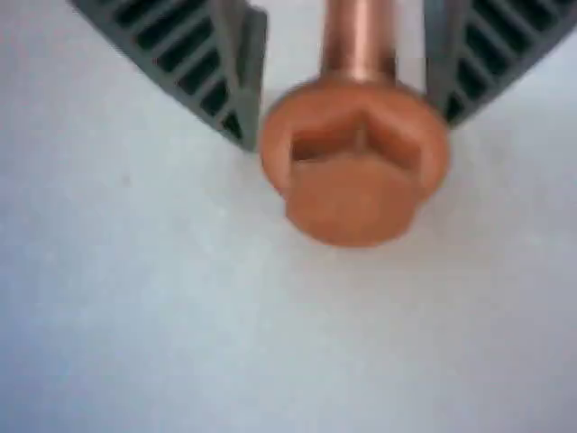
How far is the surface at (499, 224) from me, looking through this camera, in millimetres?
130

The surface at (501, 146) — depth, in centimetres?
11.2

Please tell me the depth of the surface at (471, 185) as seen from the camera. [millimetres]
120

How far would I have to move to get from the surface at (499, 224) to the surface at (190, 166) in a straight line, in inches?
3.8

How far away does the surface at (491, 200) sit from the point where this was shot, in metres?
0.124

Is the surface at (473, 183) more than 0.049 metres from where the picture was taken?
yes

